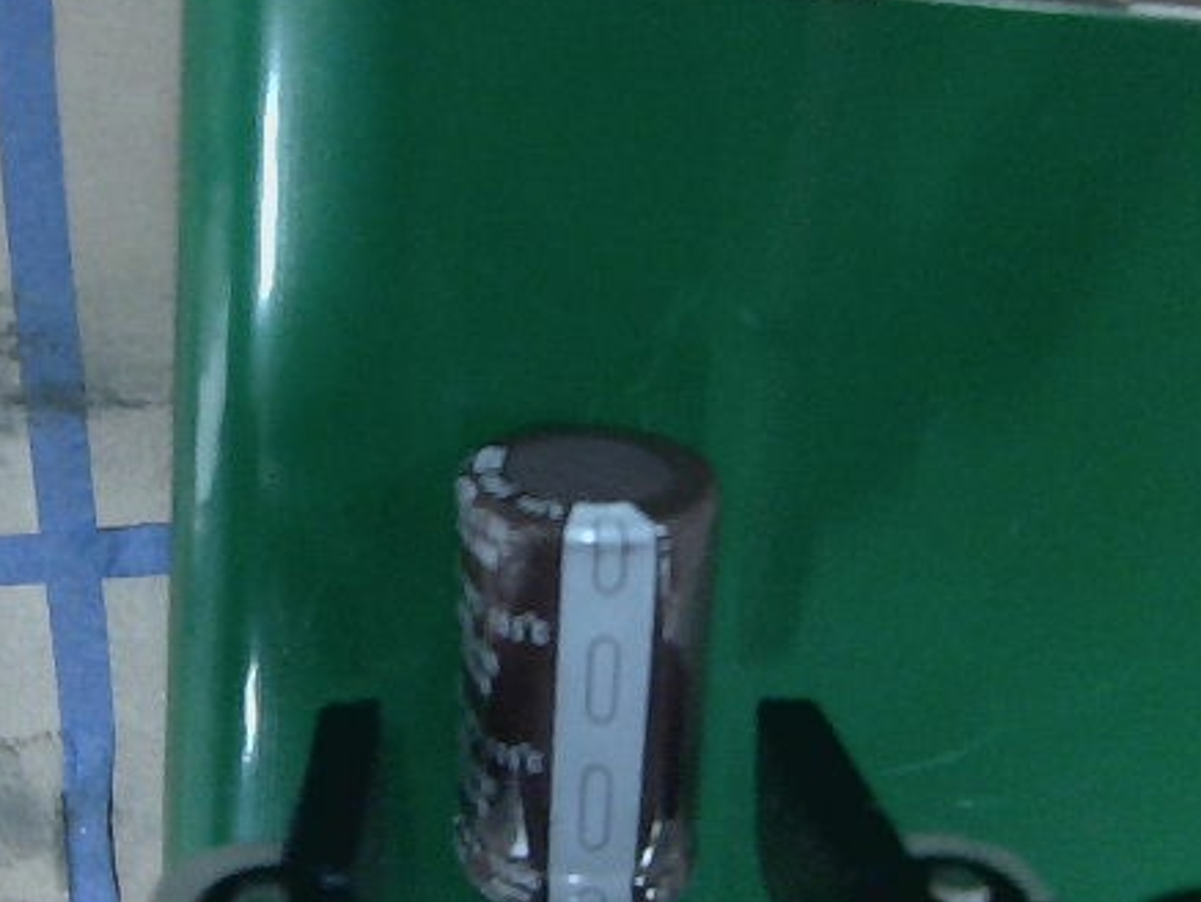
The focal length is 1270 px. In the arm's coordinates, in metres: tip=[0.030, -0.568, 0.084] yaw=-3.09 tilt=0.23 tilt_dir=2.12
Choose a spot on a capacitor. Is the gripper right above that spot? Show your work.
Capacitor: pixel (584, 526)
Where the gripper would land: (564, 774)
Error right in the picture ~ -0.001 m
Error up in the picture ~ 0.043 m
Picture right, in the arm's axes = (cos(yaw), sin(yaw)) = (cos(-3.09), sin(-3.09)) = (-0.999, -0.052)
Picture up, in the arm's axes = (-sin(yaw), cos(yaw)) = (0.052, -0.999)
Move = error right * picture right + error up * picture up = -0.001 * (-0.999, -0.052) + 0.043 * (0.052, -0.999) = (0.003, -0.043) m
New position = tip + move = (0.030, -0.568) + (0.003, -0.043) = (0.033, -0.611) m
Distance to move = sqrt(0.003**2 + (-0.043)**2) = 0.043 m
Lined up (within 0.02 m)? 0.043 >= 0.02, so no
